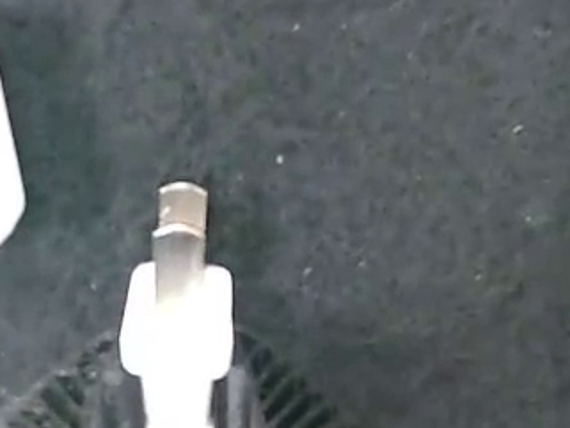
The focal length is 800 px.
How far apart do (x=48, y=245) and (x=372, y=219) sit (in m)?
0.046

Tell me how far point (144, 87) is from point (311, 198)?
28 mm

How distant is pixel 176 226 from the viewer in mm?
106

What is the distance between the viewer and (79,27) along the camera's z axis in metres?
0.104

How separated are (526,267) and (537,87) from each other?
0.085 feet

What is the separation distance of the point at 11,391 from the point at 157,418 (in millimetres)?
24

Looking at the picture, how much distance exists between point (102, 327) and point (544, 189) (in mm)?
66

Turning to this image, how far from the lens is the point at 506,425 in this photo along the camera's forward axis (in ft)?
0.419

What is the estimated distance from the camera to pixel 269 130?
0.361ft

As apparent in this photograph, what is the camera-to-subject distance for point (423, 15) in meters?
0.108

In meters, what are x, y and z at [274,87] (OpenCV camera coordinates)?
(-0.001, -0.017, 0.109)

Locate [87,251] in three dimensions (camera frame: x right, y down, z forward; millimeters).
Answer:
(-28, 5, 112)

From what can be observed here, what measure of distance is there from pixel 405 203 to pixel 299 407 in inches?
1.27

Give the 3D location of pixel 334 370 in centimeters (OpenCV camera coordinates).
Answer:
(0.8, 2.4, 12.2)

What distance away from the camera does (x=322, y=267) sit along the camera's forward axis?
0.117 meters

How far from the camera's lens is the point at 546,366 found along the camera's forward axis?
0.125 m

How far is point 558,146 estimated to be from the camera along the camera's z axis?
0.378 ft

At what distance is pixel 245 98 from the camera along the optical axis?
0.356ft
